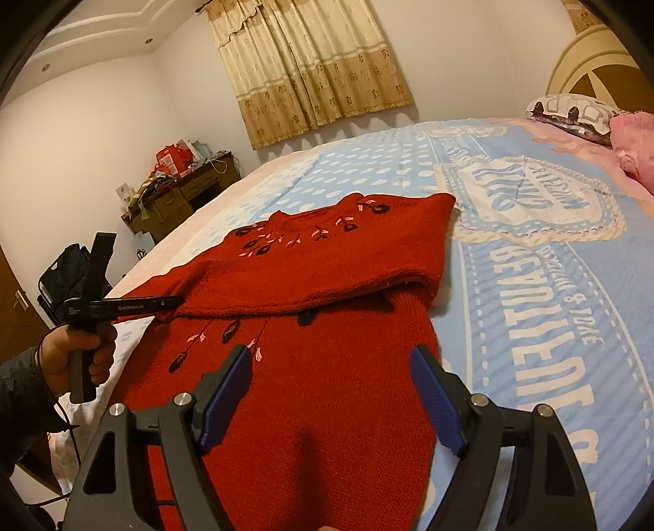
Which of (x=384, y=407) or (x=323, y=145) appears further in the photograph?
(x=323, y=145)

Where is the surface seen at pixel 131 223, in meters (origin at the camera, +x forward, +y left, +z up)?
(1.663, 1.744, 0.503)

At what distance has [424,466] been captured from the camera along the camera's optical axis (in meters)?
0.088

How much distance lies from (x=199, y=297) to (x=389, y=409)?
0.860 ft

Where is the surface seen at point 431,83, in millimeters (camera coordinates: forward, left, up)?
(1417, -808, 1565)

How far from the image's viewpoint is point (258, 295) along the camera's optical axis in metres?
0.247

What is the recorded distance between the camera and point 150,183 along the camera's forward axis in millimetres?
1484

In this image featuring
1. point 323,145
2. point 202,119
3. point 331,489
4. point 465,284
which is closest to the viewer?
point 331,489

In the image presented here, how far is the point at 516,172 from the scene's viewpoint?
307 mm

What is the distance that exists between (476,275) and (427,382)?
5.32 inches

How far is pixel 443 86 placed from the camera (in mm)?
1398

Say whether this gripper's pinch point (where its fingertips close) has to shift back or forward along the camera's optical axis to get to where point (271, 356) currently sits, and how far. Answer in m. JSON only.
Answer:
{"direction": "forward", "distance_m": 0.055}

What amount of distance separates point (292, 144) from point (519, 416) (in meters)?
2.472

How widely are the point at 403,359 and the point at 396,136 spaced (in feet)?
3.046

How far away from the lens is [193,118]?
206.3 cm

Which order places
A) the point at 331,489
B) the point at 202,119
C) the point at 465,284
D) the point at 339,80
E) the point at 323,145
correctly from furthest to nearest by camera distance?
the point at 202,119, the point at 339,80, the point at 323,145, the point at 465,284, the point at 331,489

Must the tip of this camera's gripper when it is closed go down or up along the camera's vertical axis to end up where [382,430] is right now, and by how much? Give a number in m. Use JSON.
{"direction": "down", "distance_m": 0.041}

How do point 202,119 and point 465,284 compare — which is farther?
point 202,119

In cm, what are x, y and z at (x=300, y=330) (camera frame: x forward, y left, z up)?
(19.7, 2.3, -3.9)

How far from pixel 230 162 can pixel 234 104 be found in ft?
2.063

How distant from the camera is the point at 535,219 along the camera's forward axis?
20.8cm

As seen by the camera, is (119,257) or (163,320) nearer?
(163,320)

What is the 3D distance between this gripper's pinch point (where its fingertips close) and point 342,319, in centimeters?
6.1

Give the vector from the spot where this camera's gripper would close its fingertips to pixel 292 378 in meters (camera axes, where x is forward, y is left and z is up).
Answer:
(0.032, 0.026, -0.030)

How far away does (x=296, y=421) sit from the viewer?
5.28 inches

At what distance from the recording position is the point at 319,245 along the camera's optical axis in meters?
0.308
